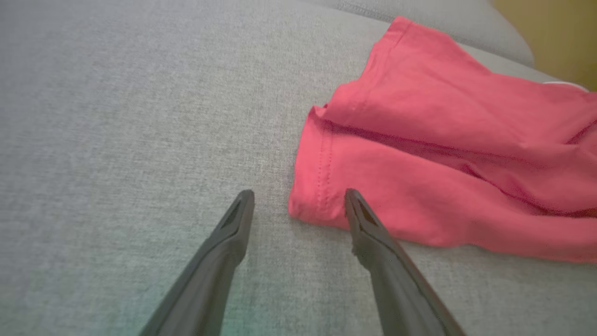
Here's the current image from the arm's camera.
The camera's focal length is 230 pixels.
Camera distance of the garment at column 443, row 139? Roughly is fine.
13 cm.
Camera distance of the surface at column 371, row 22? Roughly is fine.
27 cm.
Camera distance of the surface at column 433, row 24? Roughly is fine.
44 cm.
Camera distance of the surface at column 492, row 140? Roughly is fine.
12 cm.
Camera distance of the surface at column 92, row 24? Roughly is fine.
16 cm.
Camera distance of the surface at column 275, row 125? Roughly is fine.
14 cm.
